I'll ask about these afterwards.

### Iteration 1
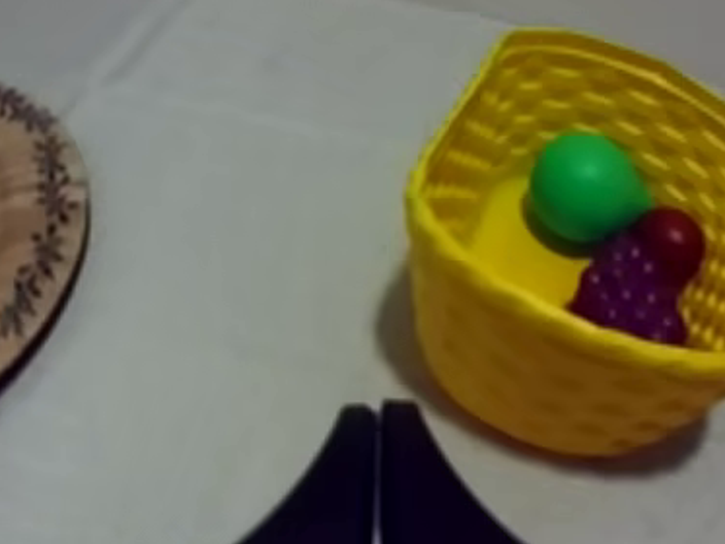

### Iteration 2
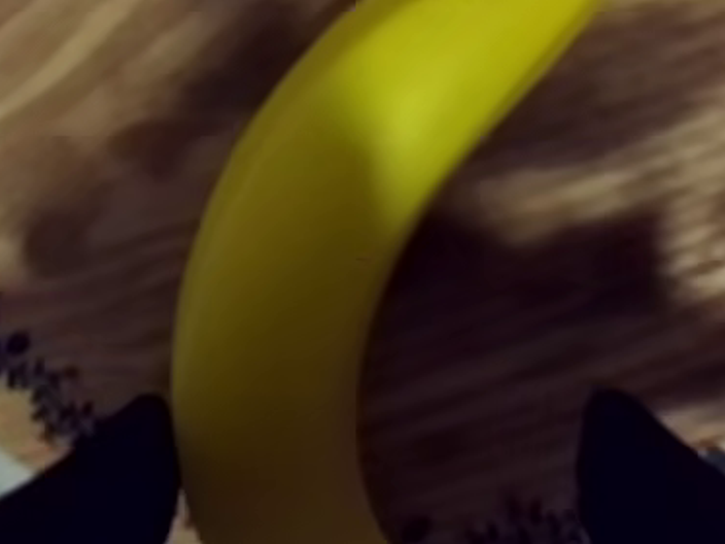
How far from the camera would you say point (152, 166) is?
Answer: 13.8 cm
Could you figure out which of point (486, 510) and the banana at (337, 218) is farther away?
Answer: Point (486, 510)
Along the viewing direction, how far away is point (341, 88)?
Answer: 10.0 cm
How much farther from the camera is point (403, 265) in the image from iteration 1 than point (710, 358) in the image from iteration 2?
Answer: 27.9 cm
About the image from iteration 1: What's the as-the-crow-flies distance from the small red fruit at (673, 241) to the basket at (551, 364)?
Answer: 15.3 cm
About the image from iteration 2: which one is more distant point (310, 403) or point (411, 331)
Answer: Point (411, 331)
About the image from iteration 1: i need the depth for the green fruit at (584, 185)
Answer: 40.9 cm
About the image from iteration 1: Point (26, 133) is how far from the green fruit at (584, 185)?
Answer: 33.8 cm
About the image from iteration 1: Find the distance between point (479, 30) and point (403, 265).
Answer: 28.0 cm
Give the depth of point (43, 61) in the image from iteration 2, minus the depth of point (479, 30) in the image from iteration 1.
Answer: -47.0 cm
